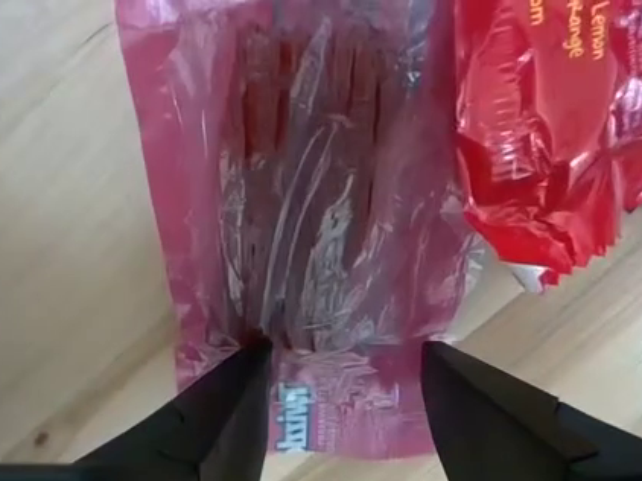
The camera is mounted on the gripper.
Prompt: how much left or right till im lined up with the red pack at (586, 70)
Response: Right: 1.4in

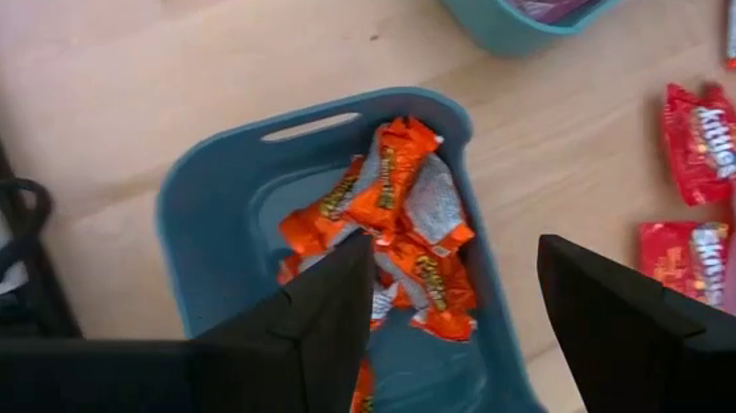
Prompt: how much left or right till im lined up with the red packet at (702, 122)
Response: Right: 7.1in

